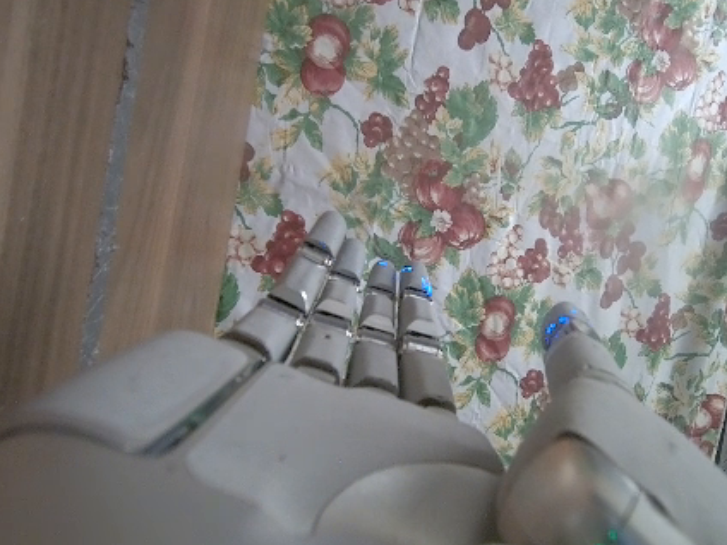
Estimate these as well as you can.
- So how far away from us is the spot at (662, 235) in this picture? Use centimetres.
= 55.8
- The floral cloth located at (563, 180) — depth? Use centimetres.
= 54.6
- At what distance from the camera does the spot at (79, 359) appear? Use centimetres.
= 26.3
- the depth at the spot at (451, 36)? Use centimetres.
= 53.4
- Distance between the spot at (662, 235) and the spot at (470, 232) please
Use centimetres.
= 33.3
- The spot at (91, 245) or the spot at (563, 182), which one's closer?
= spot at (91, 245)
- Estimate the true distance between the spot at (91, 245) and the spot at (563, 182). Use centimetres.
= 55.4
- dist the floral cloth located at (563, 180) to the spot at (451, 36)? Use centimetres.
= 24.7
